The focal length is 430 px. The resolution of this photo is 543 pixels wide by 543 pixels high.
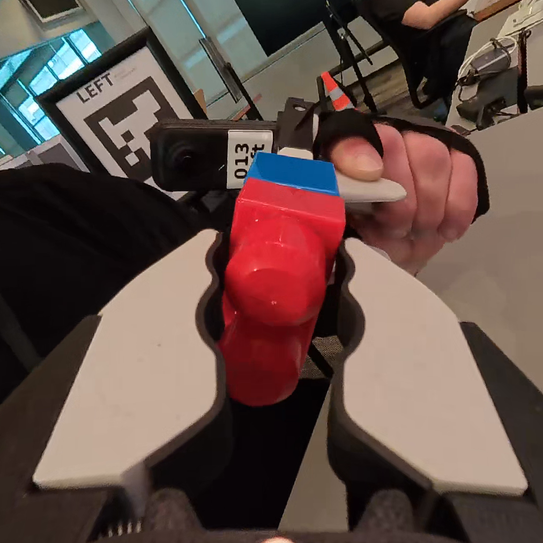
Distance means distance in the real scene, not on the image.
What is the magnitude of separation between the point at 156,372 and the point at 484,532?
0.06 meters

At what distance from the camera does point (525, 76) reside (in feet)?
3.35

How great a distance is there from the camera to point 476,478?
6.4 centimetres

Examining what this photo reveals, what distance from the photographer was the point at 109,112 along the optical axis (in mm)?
803

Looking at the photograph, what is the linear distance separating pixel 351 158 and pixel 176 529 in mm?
168

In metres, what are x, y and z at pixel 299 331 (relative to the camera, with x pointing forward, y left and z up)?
(0.129, -0.009, -0.018)

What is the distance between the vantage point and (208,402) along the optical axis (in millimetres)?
75

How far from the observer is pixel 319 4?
357.3 centimetres

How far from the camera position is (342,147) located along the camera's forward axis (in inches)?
7.85

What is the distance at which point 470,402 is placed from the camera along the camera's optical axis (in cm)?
7.5

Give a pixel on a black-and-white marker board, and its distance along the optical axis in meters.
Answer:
[120,118], 0.815 meters

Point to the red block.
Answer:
(276, 285)

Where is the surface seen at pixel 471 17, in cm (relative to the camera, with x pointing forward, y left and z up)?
(178.5, -84.4, 106.8)

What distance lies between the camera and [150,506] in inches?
2.36
